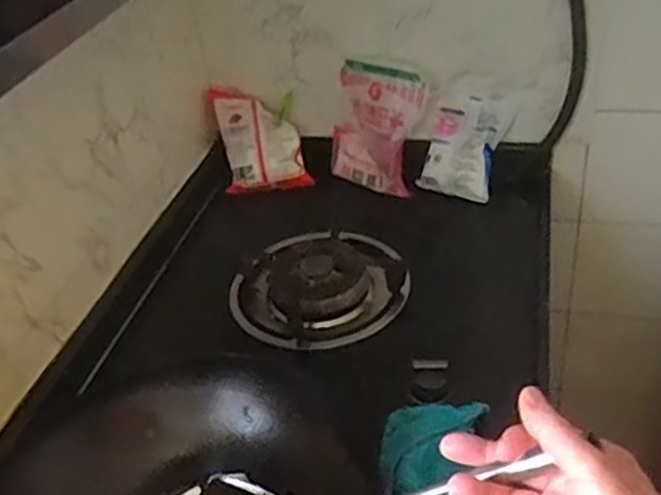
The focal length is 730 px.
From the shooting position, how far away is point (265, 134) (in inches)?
50.67

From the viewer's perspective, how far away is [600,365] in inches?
57.63

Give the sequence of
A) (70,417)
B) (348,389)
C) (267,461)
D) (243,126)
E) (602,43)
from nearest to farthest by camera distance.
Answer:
1. (70,417)
2. (267,461)
3. (348,389)
4. (602,43)
5. (243,126)

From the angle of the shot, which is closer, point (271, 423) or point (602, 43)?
point (271, 423)

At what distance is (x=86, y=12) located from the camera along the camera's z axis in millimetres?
1077

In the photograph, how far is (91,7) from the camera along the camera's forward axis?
1.074m

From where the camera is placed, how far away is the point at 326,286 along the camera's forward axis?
98.0 centimetres

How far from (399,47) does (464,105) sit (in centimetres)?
14.8

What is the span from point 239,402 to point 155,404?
0.080 meters

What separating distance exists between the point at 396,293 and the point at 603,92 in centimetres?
53.0

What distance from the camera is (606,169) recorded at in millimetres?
1263

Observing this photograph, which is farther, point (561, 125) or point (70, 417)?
point (561, 125)

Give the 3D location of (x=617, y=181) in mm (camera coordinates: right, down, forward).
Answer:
(504, -115, 1267)

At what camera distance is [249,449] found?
69.1 cm

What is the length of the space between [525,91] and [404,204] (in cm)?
27.6

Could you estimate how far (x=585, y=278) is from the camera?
4.515 feet

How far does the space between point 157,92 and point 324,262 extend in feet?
1.268

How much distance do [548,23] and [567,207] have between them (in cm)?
32.3

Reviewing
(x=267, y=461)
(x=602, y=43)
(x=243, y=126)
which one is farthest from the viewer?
(x=243, y=126)

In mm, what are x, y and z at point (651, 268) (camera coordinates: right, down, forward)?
(595, 40, 1332)

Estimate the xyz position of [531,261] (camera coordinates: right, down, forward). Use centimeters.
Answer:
(35.2, 2.5, 126.6)

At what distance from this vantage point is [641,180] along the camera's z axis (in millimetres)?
1250

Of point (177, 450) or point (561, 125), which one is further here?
point (561, 125)
